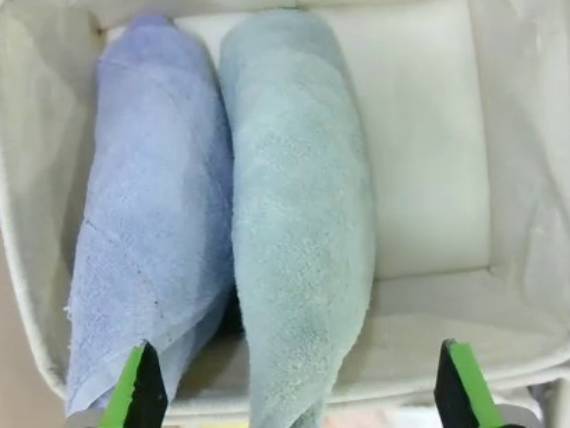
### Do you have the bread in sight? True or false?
False.

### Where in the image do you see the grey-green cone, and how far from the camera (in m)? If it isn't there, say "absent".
(x=296, y=223), 0.202 meters

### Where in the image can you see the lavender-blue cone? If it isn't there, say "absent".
(x=151, y=236)

